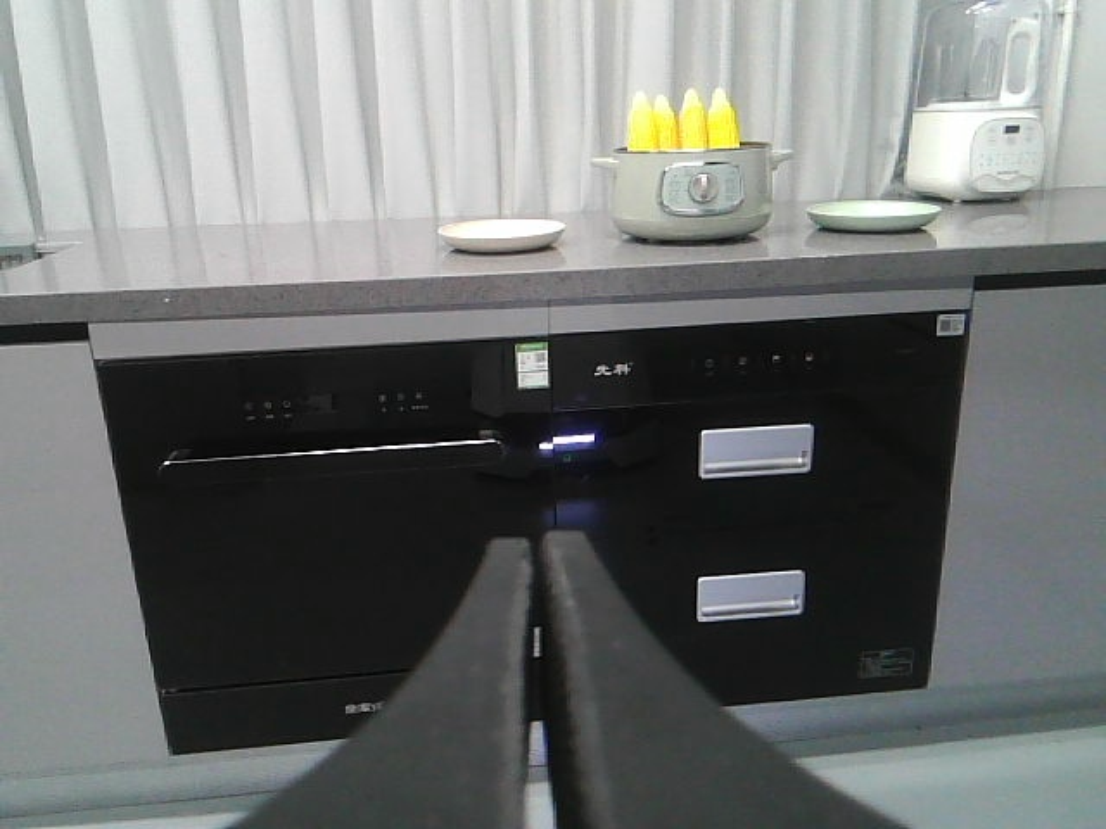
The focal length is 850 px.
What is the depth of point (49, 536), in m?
1.152
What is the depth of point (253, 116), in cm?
165.3
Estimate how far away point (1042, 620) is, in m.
1.364
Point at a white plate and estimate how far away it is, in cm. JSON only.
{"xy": [527, 237], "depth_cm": 122.7}
